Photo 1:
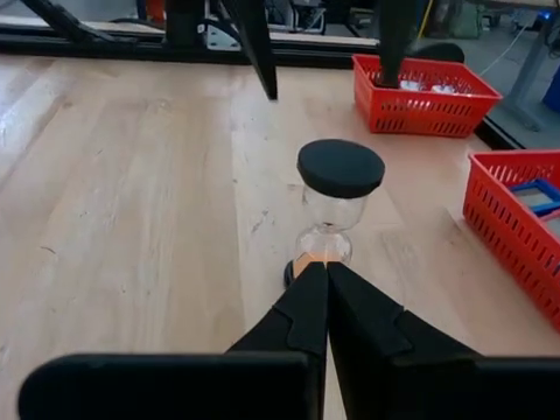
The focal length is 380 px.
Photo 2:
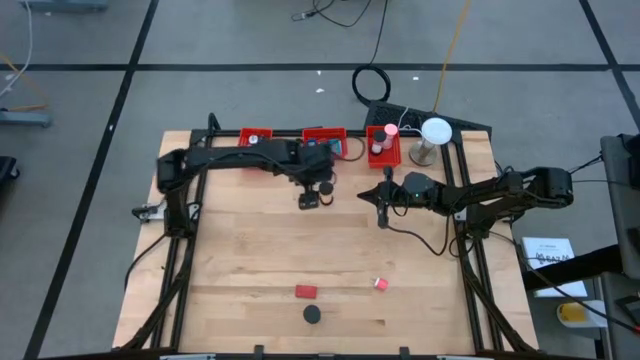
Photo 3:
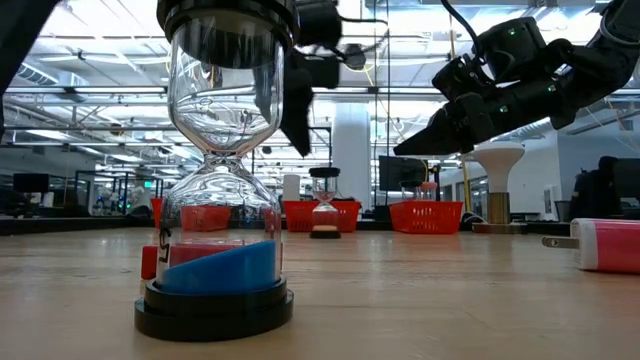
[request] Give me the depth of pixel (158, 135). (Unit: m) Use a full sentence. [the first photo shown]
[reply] Looking through the camera, pixel (158, 135) is about 0.398 m away.
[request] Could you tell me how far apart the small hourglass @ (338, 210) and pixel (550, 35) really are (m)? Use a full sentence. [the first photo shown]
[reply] The Euclidean distance from the small hourglass @ (338, 210) to pixel (550, 35) measures 2.939 m.
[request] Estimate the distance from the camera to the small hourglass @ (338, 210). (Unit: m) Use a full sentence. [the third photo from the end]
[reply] In camera coordinates, the small hourglass @ (338, 210) has a depth of 0.201 m.
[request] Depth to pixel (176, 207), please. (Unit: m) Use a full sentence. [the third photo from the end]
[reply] The image puts pixel (176, 207) at a depth of 0.314 m.
